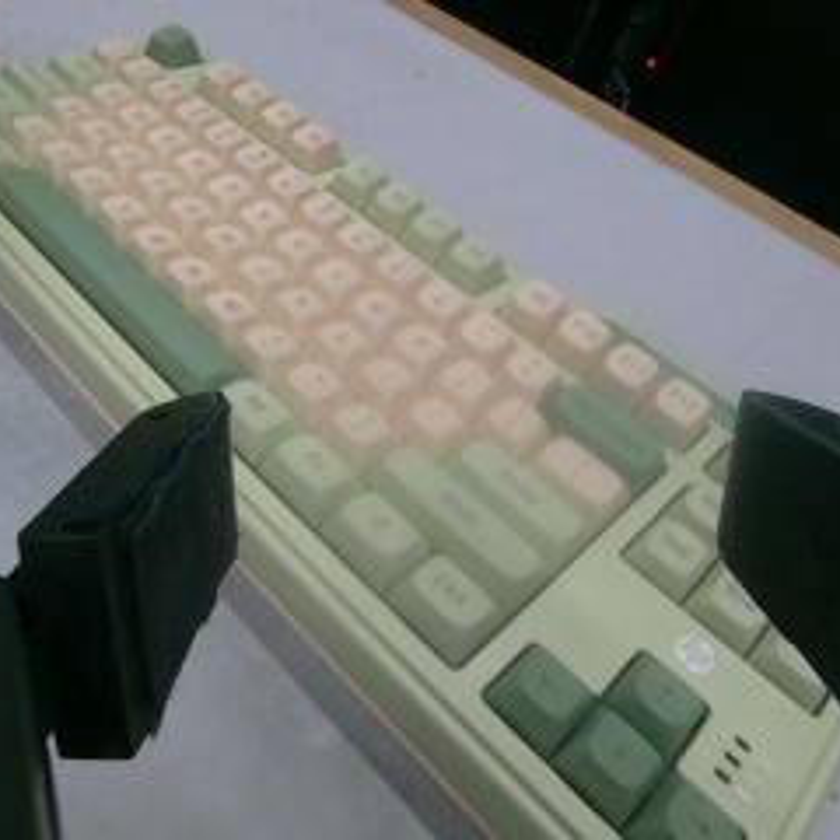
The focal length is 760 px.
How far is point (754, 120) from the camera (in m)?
1.66
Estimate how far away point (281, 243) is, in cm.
25.0
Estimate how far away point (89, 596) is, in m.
0.07
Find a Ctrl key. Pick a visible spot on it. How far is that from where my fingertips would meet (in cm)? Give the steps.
Where the fingertips would meet: pixel (478, 464), depth ~ 11.2 cm
Ctrl key: pixel (439, 600), depth ~ 17.1 cm
Ahead = object depth - fingertip depth = 17.1 - 11.2 = 5.9 cm
Right of the fingertips ~ -0.4 cm
Down from the fingertips ~ 3.4 cm
Distance = sqrt(ahead**2 + right**2 + down**2) = sqrt(5.9**2 + (-0.4)**2 + 3.4**2) = 6.8 cm
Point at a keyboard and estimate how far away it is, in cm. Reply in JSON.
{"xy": [484, 446], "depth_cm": 20.6}
